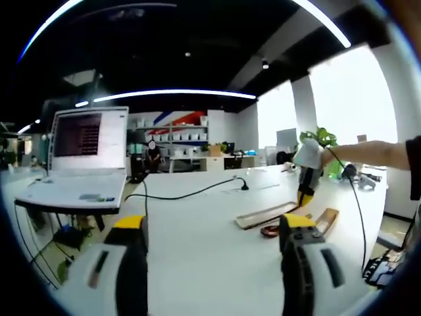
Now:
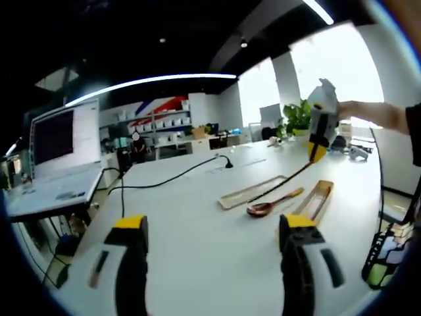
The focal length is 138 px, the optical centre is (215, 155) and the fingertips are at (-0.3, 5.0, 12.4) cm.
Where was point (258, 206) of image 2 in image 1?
[270, 228]
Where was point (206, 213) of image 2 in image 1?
[220, 231]
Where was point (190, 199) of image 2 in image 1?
[208, 216]
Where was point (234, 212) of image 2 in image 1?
[247, 232]
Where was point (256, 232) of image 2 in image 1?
[265, 251]
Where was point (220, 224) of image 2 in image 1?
[232, 242]
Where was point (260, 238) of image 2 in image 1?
[269, 256]
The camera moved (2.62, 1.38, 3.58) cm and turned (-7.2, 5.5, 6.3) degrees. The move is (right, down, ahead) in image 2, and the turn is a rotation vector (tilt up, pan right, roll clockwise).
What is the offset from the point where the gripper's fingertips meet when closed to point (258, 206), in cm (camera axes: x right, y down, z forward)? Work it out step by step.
In image 1: (270, 228)
Lens distortion: too large to triangulate
Depth by eye ≈ 26.6 cm
Right of the camera ≈ 9.2 cm
Down from the camera ≈ 10.7 cm
From the fingertips = (right, down, depth) - fingertips = (9.2, 10.7, 26.6) - (-0.3, 5.0, 12.4) = (9.5, 5.7, 14.2) cm
Between the fingers? no
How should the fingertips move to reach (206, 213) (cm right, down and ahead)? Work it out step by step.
In image 1: (220, 231)
Lens distortion: too large to triangulate
Depth by eye ≈ 28.6 cm
Right of the camera ≈ -2.0 cm
Down from the camera ≈ 13.0 cm
From the fingertips = (right, down, depth) - fingertips = (-2.0, 13.0, 28.6) - (-0.3, 5.0, 12.4) = (-1.7, 8.0, 16.2) cm
Between the fingers? no
